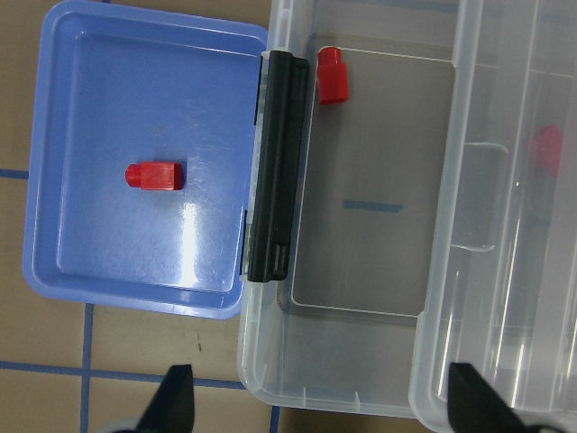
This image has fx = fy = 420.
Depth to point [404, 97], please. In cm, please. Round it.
roughly 49 cm
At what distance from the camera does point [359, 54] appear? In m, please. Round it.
roughly 0.48 m
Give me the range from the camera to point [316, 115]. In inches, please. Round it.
roughly 19 in
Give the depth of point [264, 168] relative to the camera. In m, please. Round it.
roughly 0.32 m
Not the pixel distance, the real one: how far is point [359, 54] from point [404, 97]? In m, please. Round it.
roughly 0.07 m
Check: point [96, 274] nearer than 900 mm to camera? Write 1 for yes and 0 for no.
1
